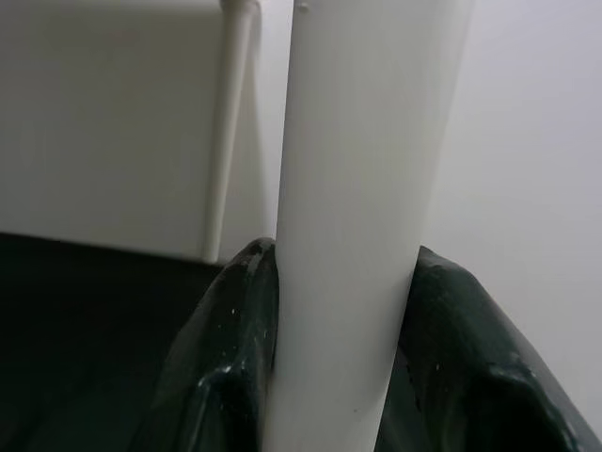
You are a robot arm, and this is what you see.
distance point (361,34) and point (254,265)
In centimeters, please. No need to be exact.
Approx. 5 cm
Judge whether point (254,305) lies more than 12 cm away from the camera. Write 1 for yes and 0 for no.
0
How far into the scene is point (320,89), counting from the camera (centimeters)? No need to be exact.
Approx. 7 cm
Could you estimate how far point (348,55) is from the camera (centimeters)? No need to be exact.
Approx. 7 cm
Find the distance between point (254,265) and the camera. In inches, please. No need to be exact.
Approx. 3 in
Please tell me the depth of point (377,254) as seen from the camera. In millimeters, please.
Approx. 74 mm
